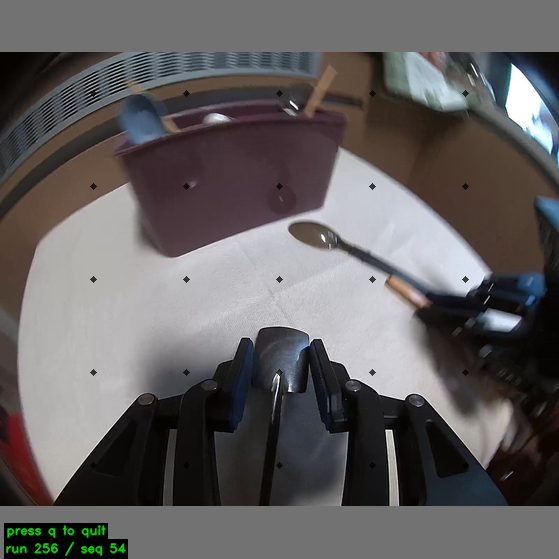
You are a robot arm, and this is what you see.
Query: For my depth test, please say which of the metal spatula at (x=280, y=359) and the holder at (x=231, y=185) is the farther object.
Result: holder
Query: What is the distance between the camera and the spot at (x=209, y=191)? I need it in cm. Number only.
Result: 14.0
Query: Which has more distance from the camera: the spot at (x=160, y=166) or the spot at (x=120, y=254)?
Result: spot at (x=120, y=254)
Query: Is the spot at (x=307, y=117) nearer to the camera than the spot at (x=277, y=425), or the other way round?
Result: spot at (x=277, y=425)
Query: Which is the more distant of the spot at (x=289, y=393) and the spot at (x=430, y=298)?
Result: spot at (x=430, y=298)
